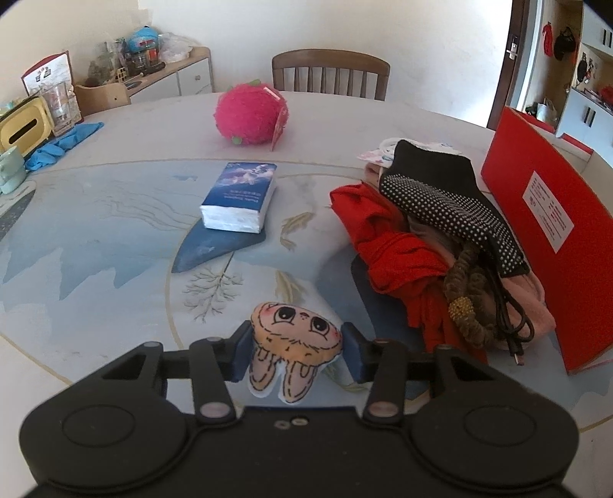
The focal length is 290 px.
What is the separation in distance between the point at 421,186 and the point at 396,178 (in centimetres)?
2.1

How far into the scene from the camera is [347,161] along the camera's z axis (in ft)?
1.05

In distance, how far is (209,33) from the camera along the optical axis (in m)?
0.88

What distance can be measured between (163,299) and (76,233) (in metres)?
0.17

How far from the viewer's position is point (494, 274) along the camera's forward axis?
0.15 m

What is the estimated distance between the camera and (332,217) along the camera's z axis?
9.95 inches

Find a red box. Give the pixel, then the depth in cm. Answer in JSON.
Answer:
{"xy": [544, 229], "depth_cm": 18.7}

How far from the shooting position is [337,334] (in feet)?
0.45

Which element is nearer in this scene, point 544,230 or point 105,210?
point 544,230

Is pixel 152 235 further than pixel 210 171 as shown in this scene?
No

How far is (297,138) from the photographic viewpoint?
0.36 m

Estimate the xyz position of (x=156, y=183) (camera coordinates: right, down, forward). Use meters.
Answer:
(-0.169, -0.090, 0.295)

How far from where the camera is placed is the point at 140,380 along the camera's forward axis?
0.07 metres

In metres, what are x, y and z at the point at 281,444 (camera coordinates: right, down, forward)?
(-0.004, 0.038, 0.050)

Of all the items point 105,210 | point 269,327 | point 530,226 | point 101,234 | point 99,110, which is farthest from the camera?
point 99,110

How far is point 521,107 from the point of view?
1868 mm

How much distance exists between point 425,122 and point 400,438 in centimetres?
51.6

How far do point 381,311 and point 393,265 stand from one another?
0.121ft
